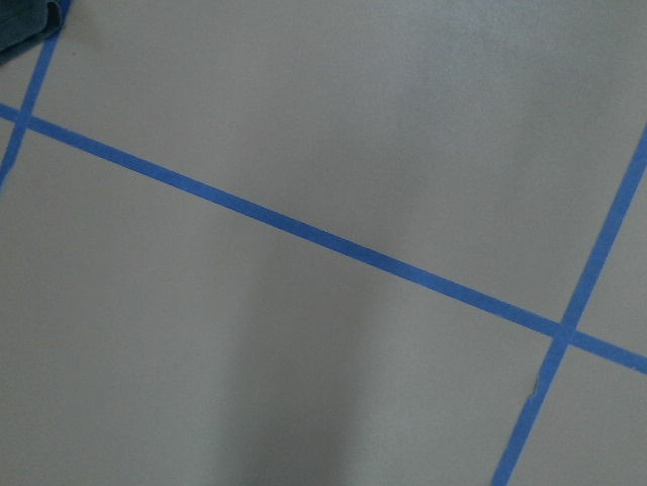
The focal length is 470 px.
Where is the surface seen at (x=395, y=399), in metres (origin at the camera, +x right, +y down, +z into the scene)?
(0.047, 0.105, 0.312)

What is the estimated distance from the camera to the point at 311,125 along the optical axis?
1.027 feet

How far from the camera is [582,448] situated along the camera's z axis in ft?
0.980

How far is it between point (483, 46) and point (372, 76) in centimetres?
7.3

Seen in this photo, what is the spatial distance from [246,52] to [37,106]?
15.8 cm

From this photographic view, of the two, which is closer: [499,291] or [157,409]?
[499,291]

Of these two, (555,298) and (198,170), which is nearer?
(555,298)

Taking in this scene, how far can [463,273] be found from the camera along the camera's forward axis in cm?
30.4

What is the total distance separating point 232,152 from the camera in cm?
32.0

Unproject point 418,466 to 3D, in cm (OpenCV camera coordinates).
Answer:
(6.2, 15.0, 31.1)

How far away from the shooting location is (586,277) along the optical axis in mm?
296

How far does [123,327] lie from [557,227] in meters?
0.301

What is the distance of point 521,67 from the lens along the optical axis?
29.7 centimetres

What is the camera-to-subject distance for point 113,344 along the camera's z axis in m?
0.334

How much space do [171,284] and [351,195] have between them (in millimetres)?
140

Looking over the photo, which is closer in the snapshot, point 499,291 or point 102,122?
point 499,291

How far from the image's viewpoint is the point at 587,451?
0.298 meters

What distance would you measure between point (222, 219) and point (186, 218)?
0.086 feet

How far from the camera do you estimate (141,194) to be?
0.328 meters

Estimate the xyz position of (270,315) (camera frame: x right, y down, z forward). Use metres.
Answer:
(-0.037, 0.051, 0.320)

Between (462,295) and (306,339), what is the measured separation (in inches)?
4.23
